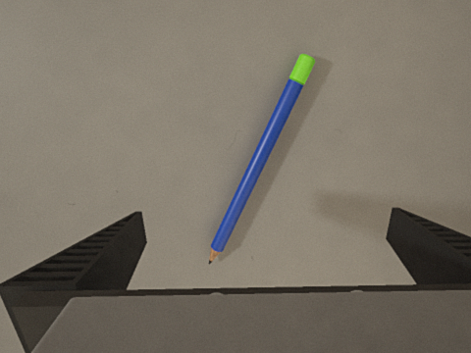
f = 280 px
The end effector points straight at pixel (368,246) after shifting 3.2 inches right and 2.3 inches down.
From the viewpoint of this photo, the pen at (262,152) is 6.6 inches away.
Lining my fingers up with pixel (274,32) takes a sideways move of 0.3 inches right.
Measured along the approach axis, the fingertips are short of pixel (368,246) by 2.6 inches.
